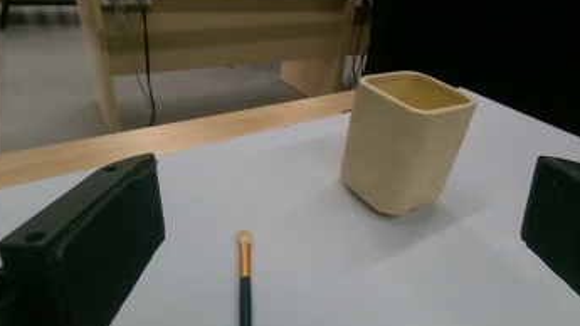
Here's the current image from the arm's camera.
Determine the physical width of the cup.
Roughly 3.9 in.
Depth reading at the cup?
11.0 in, roughly.
